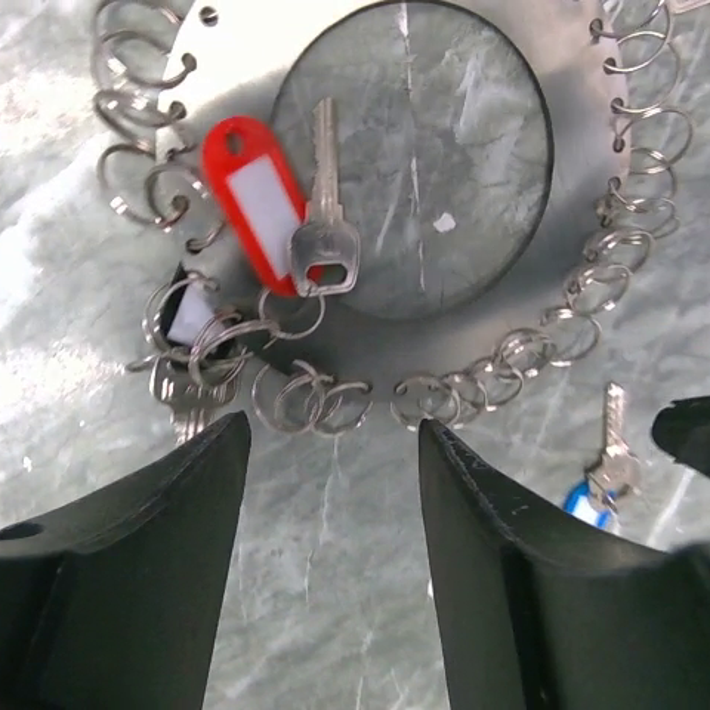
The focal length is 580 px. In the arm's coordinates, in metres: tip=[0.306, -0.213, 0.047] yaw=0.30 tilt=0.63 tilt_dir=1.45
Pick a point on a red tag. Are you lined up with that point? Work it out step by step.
Red tag: pixel (249, 176)
Going straight down, the gripper lands at: (304, 382)
Gap right in the image ≈ -0.016 m
Gap up in the image ≈ 0.061 m
Image right, in the arm's axes = (cos(yaw), sin(yaw)) = (cos(0.30), sin(0.30)) = (0.955, 0.296)
Image up, in the arm's axes = (-sin(yaw), cos(yaw)) = (-0.296, 0.955)
Move = gap right × image right + gap up × image up = -0.016 × (0.955, 0.296) + 0.061 × (-0.296, 0.955) = (-0.033, 0.054) m
Goal = tip + move = (0.306, -0.213) + (-0.033, 0.054) = (0.273, -0.159) m
Length of the move = √((-0.033)² + 0.054²) = 0.063 m
Lined up (within 0.02 m)? 0.063 ≥ 0.02, so no
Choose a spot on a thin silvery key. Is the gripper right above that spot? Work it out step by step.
Thin silvery key: pixel (324, 243)
Going straight down, the gripper lands at: (304, 382)
Gap right in the image ≈ 0.005 m
Gap up in the image ≈ 0.043 m
Image right, in the arm's axes = (cos(yaw), sin(yaw)) = (cos(0.30), sin(0.30)) = (0.955, 0.296)
Image up, in the arm's axes = (-sin(yaw), cos(yaw)) = (-0.296, 0.955)
Move = gap right × image right + gap up × image up = 0.005 × (0.955, 0.296) + 0.043 × (-0.296, 0.955) = (-0.008, 0.043) m
Goal = tip + move = (0.306, -0.213) + (-0.008, 0.043) = (0.298, -0.170) m
Length of the move = √((-0.008)² + 0.043²) = 0.044 m
Lined up (within 0.02 m)? 0.044 ≥ 0.02, so no
